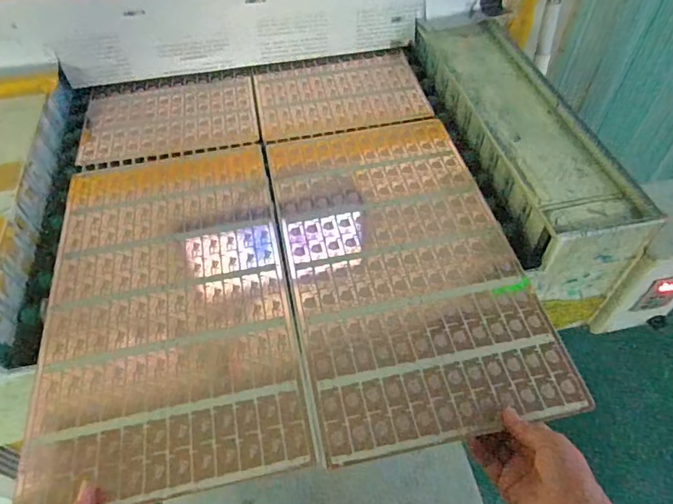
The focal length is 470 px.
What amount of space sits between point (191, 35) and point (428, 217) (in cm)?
57.7

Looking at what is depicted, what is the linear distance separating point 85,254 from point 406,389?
47.4cm

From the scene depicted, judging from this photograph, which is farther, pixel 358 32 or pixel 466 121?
pixel 358 32

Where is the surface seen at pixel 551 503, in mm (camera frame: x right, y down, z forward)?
(197, 231, 434)

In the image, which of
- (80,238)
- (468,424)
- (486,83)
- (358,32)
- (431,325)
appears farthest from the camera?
(358,32)

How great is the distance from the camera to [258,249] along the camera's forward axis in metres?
0.67

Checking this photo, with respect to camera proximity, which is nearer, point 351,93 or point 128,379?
point 128,379

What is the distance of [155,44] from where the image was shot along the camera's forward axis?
89.5 centimetres

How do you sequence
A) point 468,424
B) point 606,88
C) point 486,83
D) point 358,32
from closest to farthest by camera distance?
point 468,424
point 486,83
point 358,32
point 606,88

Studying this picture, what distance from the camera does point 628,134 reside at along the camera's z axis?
4.869 ft

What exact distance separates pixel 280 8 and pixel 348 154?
33.8 centimetres

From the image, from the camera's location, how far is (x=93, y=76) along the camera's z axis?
913 millimetres

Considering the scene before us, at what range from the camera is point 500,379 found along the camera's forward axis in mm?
547

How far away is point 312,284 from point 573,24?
3.043 feet

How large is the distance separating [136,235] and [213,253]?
126 mm

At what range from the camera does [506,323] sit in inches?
23.26

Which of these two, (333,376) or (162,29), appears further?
(162,29)

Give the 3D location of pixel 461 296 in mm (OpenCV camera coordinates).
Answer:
(163, 58, 614)

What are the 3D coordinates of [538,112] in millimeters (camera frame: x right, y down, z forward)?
(328, -226, 768)

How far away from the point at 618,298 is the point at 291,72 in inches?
28.45

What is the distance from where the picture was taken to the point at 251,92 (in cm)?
91.3

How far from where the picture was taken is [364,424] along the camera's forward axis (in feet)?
1.69

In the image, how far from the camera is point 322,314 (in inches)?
23.67
